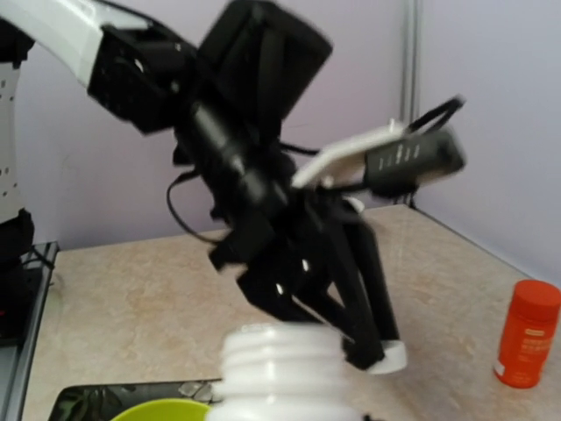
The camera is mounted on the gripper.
**Find the distance between point x=222, y=254 and the camera. In centimeters, please. No need to be exact. Answer in a sentence.**
The estimated depth of point x=222, y=254 from the camera is 25 cm.

**For point x=340, y=210 and point x=39, y=174, which is farther from the camera? Answer in a sentence.**
Of point x=340, y=210 and point x=39, y=174, the more distant from the viewpoint is point x=39, y=174.

**dist point x=222, y=254 to point x=340, y=210 (centimeters)? No need to be exact. Answer in a sentence.**
The actual distance between point x=222, y=254 and point x=340, y=210 is close to 8 cm.

**What distance is point x=440, y=375 from the camera at (centimeters)? No need to be exact. Answer in a sentence.**
Measured from the camera, point x=440, y=375 is 45 cm away.

**Point x=39, y=174 and point x=519, y=189: distance (centimeters)? No need to be exact. Answer in a sentence.**
The Euclidean distance from point x=39, y=174 to point x=519, y=189 measures 83 cm.

**Check whether the distance from the camera to point x=167, y=359 is below 30 cm. Return a boolean.**
False

**For the log: distance between point x=440, y=375 and point x=195, y=190 (centimeters)? No need to be exact. Answer in a sentence.**
The real-world distance between point x=440, y=375 and point x=195, y=190 is approximately 57 cm.

**which one closer to camera, point x=519, y=189 or point x=195, y=190? Answer in a sentence.**
Of point x=519, y=189 and point x=195, y=190, the one in front from the camera's view is point x=519, y=189.

